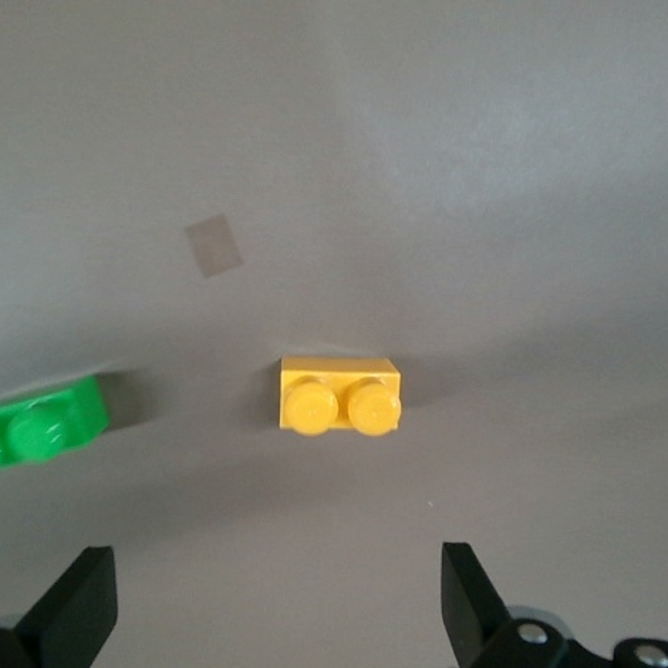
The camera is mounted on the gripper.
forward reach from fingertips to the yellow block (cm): 11.1
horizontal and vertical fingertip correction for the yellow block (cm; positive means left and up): [-1.7, +2.9]
